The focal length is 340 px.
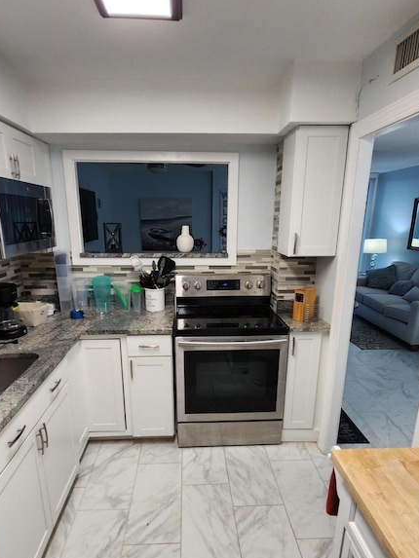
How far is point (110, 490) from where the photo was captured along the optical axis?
190cm

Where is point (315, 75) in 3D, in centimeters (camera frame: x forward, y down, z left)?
(210, -113, -59)

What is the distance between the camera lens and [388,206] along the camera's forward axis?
6481mm

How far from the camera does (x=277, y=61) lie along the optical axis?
6.78 ft

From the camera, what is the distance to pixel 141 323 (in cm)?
228

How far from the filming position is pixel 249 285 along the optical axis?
2.79 m

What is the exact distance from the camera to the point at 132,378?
222 centimetres

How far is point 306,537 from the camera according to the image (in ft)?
5.41

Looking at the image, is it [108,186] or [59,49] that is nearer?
[59,49]

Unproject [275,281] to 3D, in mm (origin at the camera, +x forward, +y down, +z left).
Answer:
(2735, 44, -519)

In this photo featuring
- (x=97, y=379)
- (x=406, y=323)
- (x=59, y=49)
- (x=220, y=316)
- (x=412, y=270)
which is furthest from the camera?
(x=412, y=270)

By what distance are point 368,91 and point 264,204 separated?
1009mm

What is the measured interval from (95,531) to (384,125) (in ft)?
8.52

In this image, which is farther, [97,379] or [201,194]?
[201,194]

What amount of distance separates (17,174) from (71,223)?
0.66 m

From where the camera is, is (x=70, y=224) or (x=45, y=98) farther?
(x=70, y=224)

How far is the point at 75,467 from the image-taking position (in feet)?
6.27

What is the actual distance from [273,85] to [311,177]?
66 cm

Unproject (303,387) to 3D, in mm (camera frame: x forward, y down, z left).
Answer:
(2339, 780, -662)

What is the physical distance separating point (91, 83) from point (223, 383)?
7.06 feet

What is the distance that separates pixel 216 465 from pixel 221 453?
0.14 metres

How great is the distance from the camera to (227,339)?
7.16 feet

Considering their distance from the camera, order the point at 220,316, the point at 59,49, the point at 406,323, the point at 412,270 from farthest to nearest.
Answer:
the point at 412,270
the point at 406,323
the point at 220,316
the point at 59,49
